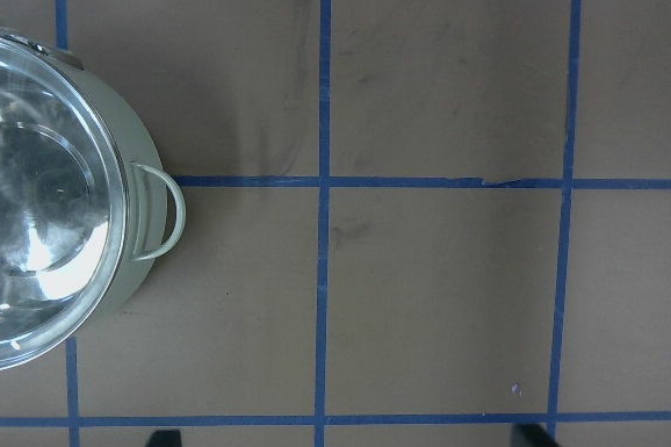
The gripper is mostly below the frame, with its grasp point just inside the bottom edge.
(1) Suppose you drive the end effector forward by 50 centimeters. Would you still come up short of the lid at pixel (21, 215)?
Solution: No
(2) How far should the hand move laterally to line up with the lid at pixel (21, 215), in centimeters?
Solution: Left by 22.0 centimeters
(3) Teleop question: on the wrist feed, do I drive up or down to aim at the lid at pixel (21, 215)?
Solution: Up
